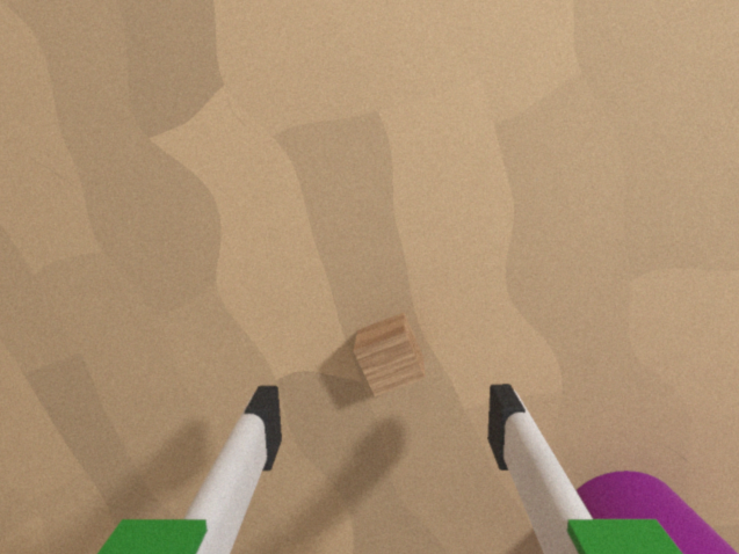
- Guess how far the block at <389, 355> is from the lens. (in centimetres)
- 19.5 cm.
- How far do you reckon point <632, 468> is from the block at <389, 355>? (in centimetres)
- Straight line: 13.9 cm.
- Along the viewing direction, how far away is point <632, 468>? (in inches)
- Point <632, 468> sits about 9.0 in away.
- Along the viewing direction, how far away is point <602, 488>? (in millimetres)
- I'd say 222 mm.
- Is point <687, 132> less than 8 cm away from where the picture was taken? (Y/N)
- N
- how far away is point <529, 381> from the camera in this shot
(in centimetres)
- Estimated at 22.0 cm.
